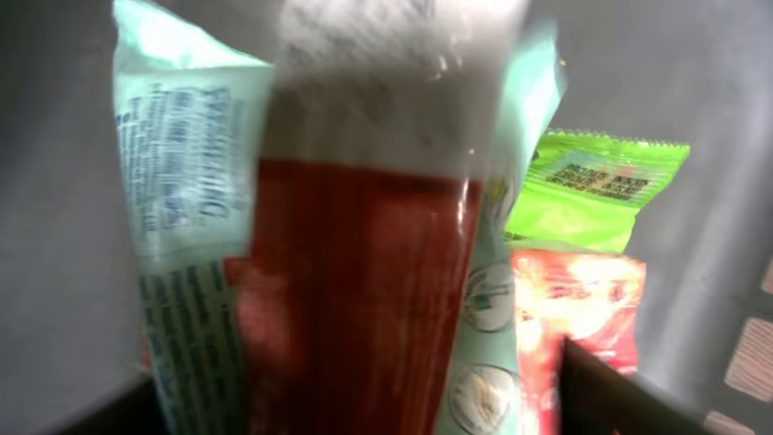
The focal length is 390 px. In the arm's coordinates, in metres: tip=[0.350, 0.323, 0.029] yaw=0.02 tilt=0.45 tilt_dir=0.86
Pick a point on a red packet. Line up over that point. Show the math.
Red packet: at (577, 289)
Spot straight below the gripper: (384, 357)
Error right in the picture: about 0.039 m
Error up in the picture: about 0.019 m
Picture right, in the arm's axes = (cos(yaw), sin(yaw)) = (cos(0.02), sin(0.02)) = (1.000, 0.020)
Picture up, in the arm's axes = (-sin(yaw), cos(yaw)) = (-0.020, 1.000)
Move = error right * picture right + error up * picture up = 0.039 * (1.000, 0.020) + 0.019 * (-0.020, 1.000) = (0.039, 0.020) m
New position = tip + move = (0.350, 0.323) + (0.039, 0.020) = (0.389, 0.343) m
Length of the move = sqrt(0.039^2 + 0.020^2) = 0.044 m
Already lined up (within 0.02 m)? 0.044 >= 0.02, so no
